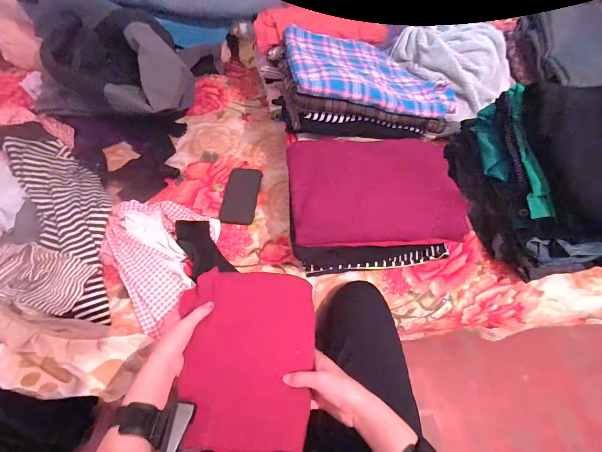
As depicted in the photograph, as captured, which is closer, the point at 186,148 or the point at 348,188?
the point at 348,188

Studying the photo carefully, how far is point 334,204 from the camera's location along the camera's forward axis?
22.43 inches

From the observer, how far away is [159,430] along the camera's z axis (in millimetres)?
389

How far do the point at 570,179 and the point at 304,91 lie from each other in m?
0.50

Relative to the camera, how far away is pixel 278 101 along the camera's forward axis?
2.438 ft

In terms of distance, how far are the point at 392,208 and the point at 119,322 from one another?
1.856 ft

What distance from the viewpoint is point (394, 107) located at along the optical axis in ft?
1.97

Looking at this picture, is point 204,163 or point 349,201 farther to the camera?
point 204,163

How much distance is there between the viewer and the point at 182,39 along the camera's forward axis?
857 mm

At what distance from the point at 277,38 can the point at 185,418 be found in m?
0.79

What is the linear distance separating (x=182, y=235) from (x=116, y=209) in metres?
0.15

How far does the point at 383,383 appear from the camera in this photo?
0.53 meters

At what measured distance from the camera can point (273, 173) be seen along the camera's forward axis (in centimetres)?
76.6

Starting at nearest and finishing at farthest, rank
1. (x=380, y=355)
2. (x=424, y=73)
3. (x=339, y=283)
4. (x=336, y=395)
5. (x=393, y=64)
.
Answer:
1. (x=336, y=395)
2. (x=380, y=355)
3. (x=339, y=283)
4. (x=393, y=64)
5. (x=424, y=73)

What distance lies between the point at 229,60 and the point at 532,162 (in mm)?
958

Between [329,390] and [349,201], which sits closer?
[329,390]

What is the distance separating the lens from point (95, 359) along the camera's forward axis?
20.13 inches

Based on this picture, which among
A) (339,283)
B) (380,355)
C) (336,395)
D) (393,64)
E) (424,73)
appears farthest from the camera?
(424,73)

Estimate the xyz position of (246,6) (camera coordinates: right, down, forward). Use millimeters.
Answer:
(-165, -661, 892)

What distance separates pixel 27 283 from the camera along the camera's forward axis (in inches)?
20.53

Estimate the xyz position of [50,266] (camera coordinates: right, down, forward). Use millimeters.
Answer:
(-466, 75, 549)

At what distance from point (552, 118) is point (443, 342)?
50.61 inches

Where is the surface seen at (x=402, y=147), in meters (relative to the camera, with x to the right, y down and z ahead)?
(0.213, -0.165, 0.622)
